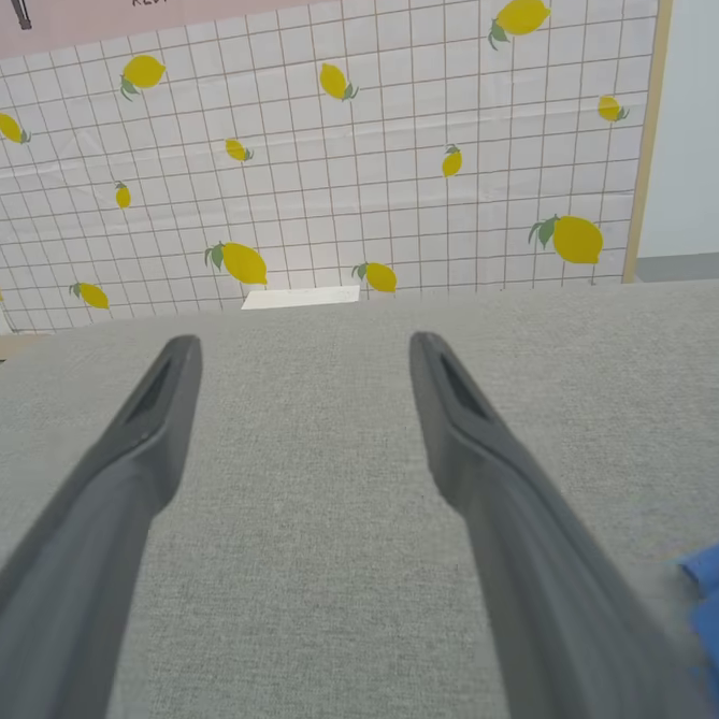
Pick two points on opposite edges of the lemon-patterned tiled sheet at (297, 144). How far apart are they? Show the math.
True size ~ 46.4 cm
Endpoints: (281, 10), (315, 286)
Apparent size = sqrt((315 - 281)**2 + (286 - 10)**2) = 278 px
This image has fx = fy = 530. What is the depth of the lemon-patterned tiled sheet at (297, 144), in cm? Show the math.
Distance = focal length * true size / apparent size = 530 * 46.4 / 278 = 88.5 cm
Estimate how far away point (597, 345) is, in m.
0.34
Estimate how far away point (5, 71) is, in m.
0.90
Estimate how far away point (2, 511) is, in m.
0.30
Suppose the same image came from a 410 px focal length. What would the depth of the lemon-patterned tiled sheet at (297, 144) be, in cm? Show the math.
Distance = focal length * true size / apparent size = 410 * 46.4 / 278 = 68.4 cm
